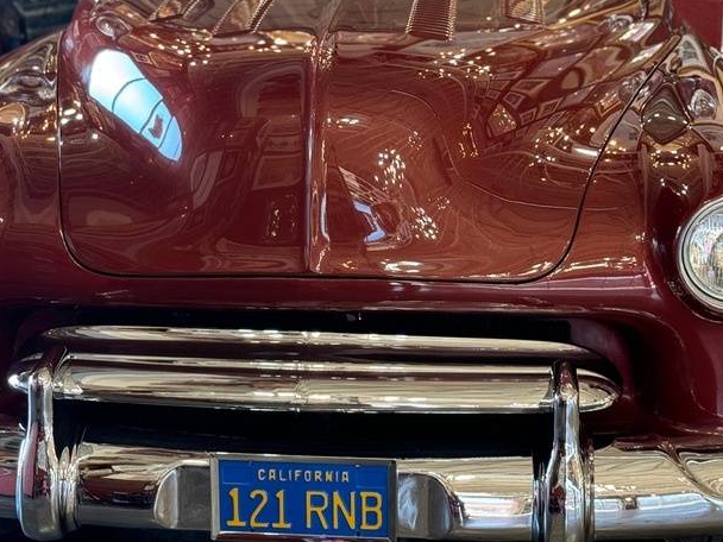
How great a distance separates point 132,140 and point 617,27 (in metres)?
1.11

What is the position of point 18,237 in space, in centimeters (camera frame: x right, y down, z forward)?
(-60, -6, 237)

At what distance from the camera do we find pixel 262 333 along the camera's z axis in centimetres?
230

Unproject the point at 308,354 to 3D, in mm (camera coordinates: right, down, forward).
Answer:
(-88, 140, 2292)

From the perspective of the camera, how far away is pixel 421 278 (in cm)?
228

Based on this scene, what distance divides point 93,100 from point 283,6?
1.60ft

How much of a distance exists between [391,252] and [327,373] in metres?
0.23

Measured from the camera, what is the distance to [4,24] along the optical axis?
8.24 metres

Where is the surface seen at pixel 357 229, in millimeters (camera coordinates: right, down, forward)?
(-7, -70, 2324)

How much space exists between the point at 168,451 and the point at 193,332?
0.66 feet

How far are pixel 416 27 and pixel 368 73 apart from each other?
27cm

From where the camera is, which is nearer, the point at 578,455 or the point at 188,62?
the point at 578,455

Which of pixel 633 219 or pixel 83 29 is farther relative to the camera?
pixel 83 29

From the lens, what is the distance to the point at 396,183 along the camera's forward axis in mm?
2375

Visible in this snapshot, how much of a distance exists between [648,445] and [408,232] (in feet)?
1.75

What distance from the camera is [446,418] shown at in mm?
2405

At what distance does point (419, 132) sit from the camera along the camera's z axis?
2459 mm

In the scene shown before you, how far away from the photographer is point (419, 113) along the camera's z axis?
98.0 inches

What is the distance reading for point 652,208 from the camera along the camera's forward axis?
2.33m

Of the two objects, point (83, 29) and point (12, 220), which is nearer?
point (12, 220)

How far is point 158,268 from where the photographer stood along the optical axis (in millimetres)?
2320
